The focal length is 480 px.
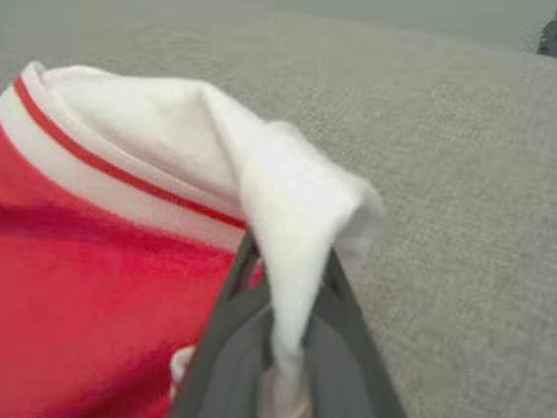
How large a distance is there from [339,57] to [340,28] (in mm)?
38

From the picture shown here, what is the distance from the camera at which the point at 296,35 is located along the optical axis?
27.9 centimetres

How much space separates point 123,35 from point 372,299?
0.802 feet

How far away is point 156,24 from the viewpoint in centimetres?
31.3

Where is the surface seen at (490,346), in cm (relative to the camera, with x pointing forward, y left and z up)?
(13.3, -5.7, -3.7)

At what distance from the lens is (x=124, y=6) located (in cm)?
34.6

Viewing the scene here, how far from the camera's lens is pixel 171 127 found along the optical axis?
0.111 m

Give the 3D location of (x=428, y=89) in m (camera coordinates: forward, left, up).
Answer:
(0.223, -0.069, 0.055)

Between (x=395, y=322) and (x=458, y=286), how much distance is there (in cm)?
2.3

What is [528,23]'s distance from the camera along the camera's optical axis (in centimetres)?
51.3

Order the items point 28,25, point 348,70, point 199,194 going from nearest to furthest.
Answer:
1. point 199,194
2. point 348,70
3. point 28,25

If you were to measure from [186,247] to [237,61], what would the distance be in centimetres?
16.7

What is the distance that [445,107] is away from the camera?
0.212 metres

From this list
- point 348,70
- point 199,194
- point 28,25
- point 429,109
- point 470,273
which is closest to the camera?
point 199,194

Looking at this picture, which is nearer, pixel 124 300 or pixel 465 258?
pixel 124 300

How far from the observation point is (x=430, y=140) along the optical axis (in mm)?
195

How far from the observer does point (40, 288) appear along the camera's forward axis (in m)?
0.120

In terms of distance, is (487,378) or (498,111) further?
(498,111)

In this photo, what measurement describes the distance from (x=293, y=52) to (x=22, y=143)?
0.561 feet

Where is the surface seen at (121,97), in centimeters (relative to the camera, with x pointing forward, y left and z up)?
(11.5, 3.8, 2.7)

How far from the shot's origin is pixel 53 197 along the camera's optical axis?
12.2 cm

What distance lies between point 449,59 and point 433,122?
0.060m

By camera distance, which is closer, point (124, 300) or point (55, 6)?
point (124, 300)
